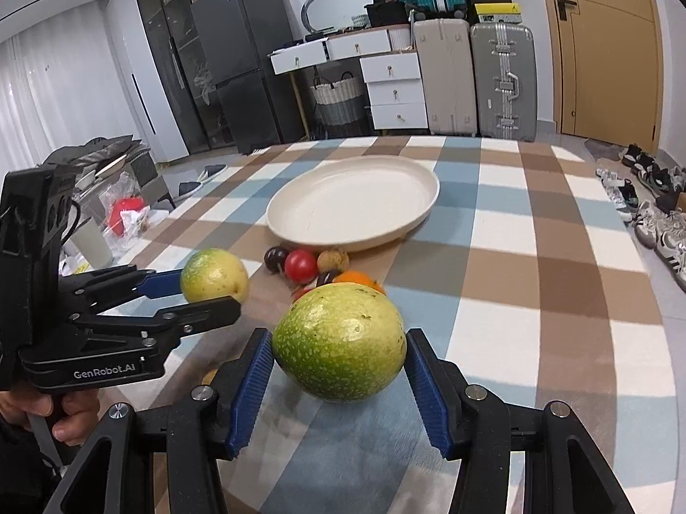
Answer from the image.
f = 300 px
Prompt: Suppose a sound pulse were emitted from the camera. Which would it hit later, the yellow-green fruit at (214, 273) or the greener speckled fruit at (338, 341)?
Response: the yellow-green fruit

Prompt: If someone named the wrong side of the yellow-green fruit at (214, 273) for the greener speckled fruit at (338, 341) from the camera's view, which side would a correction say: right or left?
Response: right

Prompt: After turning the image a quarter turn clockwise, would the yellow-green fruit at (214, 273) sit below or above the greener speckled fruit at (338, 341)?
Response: above

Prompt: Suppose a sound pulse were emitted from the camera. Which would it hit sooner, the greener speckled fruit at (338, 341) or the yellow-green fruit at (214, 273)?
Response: the greener speckled fruit

